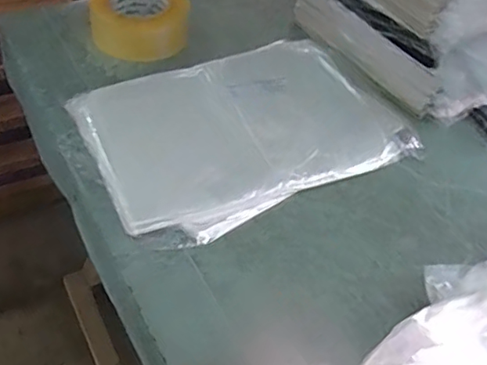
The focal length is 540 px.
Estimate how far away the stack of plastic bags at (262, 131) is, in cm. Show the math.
Endpoints: (123, 230), (396, 112)
Actual span ≈ 33.9 cm
Span in pixels = √((396 − 123)² + (230 − 112)²) = 297 px
Depth = focal length × actual span / span in pixels = 540 × 33.9 / 297 = 61.6 cm
